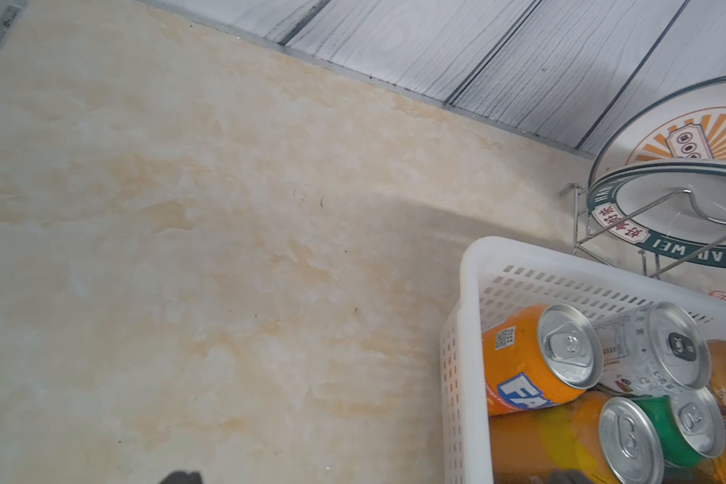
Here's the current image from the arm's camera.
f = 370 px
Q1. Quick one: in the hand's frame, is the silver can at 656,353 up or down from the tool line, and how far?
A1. down 64 mm

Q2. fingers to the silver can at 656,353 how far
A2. 231 mm

